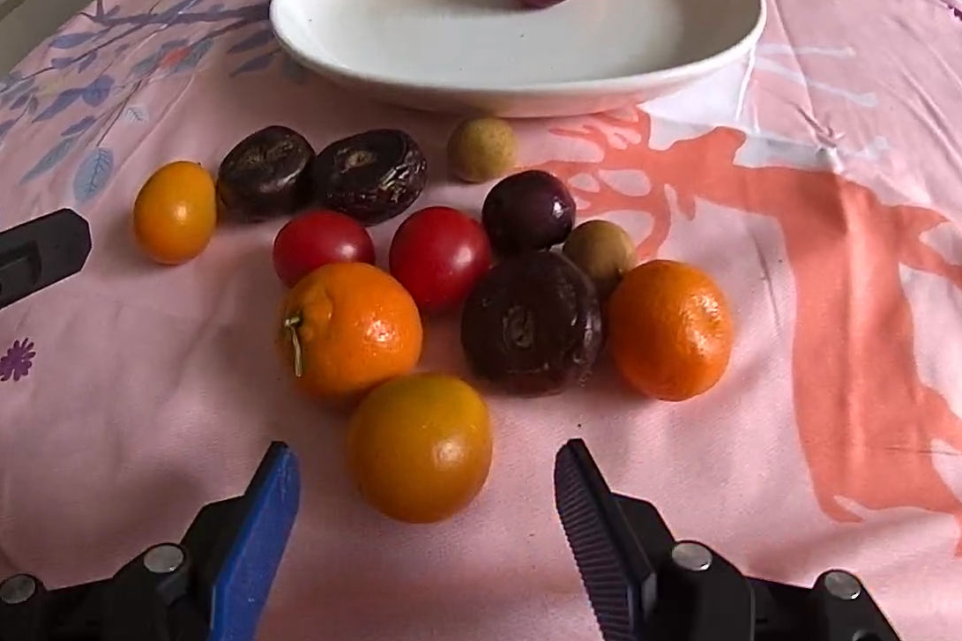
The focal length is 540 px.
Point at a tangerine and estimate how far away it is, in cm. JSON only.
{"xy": [666, 317], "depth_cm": 12.9}
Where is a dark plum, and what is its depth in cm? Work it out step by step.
Pixel: (528, 210)
Opposite edges: (484, 226), (571, 197)
Apparent size = sqrt((571 - 484)**2 + (226 - 197)**2) = 92 px
Physical size ~ 2.9 cm
Depth = focal length * physical size / apparent size = 540 * 2.9 / 92 = 17.0 cm
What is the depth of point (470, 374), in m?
0.159
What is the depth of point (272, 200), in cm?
19.2
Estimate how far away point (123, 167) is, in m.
0.244
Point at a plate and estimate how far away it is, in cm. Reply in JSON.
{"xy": [675, 7], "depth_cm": 23.8}
